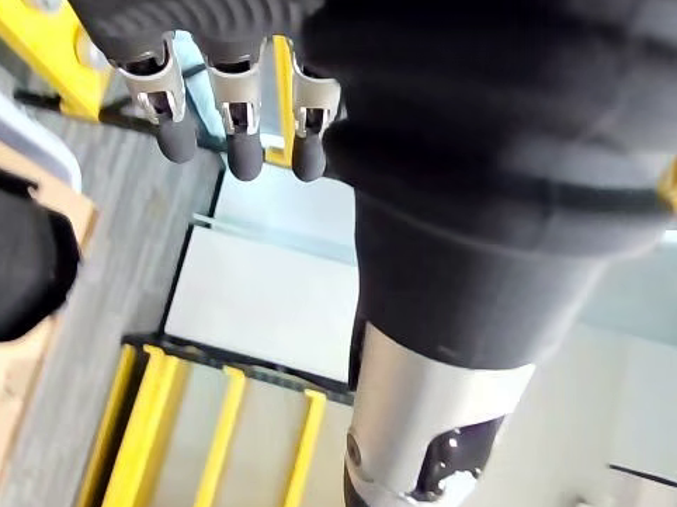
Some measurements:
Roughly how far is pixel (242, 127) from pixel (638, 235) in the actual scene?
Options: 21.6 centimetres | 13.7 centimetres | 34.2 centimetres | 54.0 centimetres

13.7 centimetres

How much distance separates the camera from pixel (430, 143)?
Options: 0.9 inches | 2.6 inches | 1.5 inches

2.6 inches

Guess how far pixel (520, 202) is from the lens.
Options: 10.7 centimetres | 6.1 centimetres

6.1 centimetres

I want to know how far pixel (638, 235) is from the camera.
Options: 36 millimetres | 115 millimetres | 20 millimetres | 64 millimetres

64 millimetres

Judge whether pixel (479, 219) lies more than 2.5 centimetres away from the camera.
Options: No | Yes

Yes

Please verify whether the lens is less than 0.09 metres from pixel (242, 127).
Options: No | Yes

No

